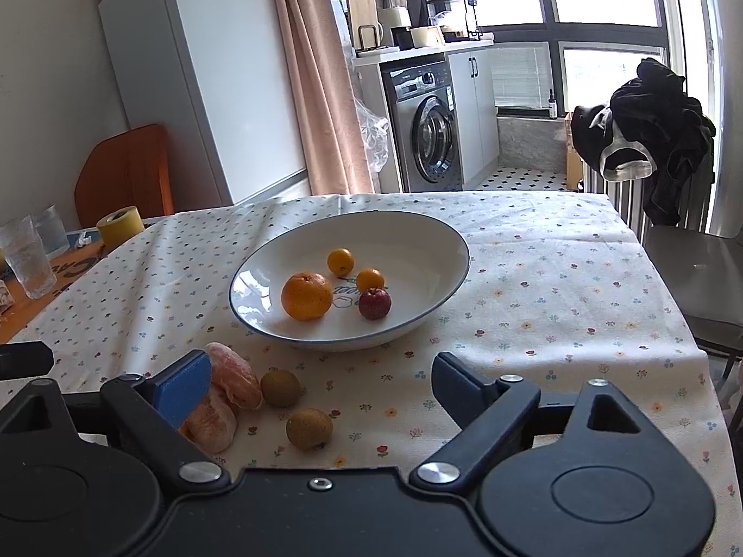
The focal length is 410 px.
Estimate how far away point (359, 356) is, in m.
0.291
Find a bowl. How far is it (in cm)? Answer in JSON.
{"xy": [417, 248], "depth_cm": 37.4}
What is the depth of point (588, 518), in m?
0.039
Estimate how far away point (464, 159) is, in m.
2.187
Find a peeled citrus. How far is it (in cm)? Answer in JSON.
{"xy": [235, 381], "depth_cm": 25.2}
